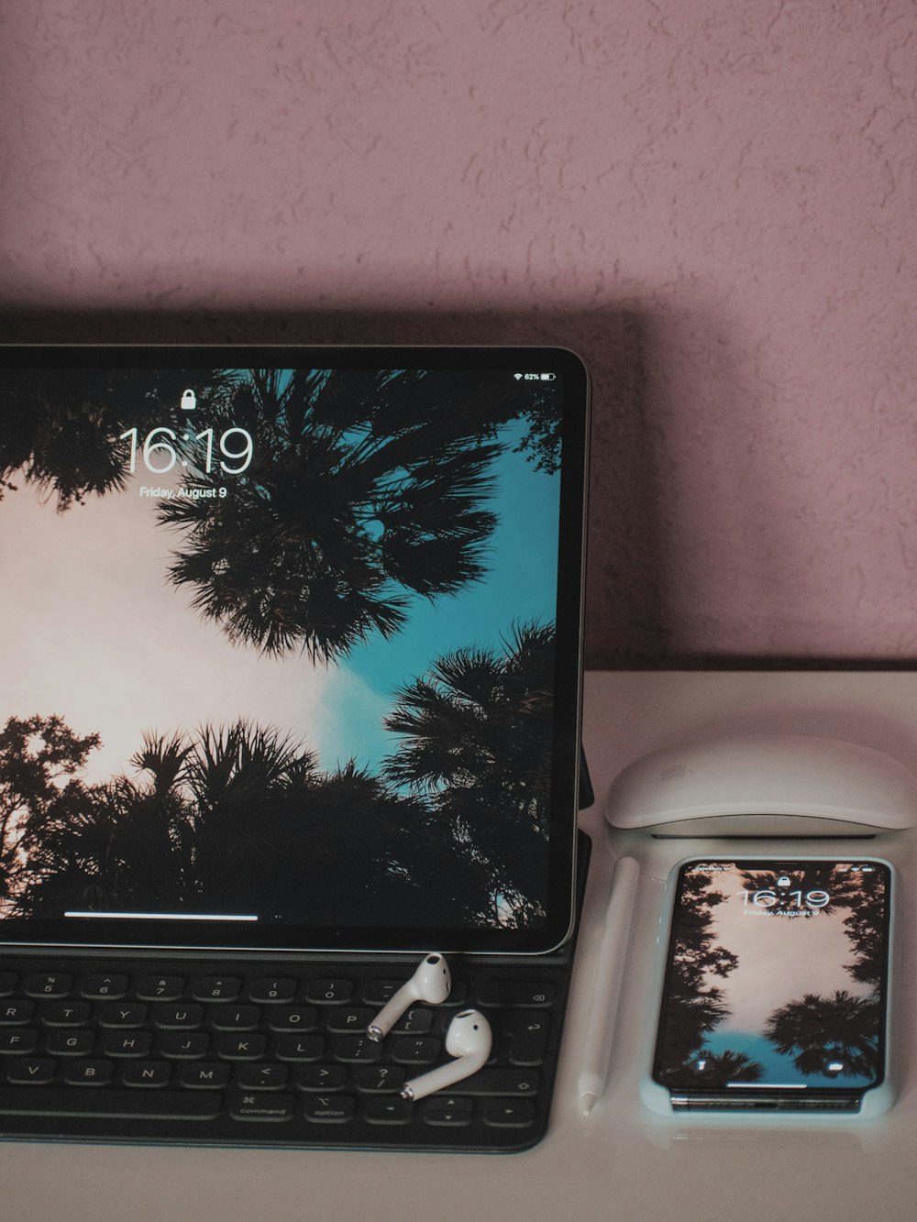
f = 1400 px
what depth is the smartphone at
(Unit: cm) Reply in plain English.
The depth is 44.9 centimetres.
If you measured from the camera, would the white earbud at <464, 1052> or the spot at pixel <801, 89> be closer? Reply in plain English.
It's the white earbud at <464, 1052>.
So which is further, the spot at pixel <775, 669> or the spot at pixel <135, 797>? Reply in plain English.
The spot at pixel <775, 669> is more distant.
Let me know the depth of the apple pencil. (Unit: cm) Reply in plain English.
Roughly 46.2 centimetres.
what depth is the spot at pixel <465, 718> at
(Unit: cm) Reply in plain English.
Depth: 51.3 centimetres.
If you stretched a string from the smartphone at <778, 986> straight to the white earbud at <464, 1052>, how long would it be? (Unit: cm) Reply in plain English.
Close to 10.3 centimetres.
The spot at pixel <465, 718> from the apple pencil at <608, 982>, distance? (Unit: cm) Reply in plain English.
10.8 centimetres
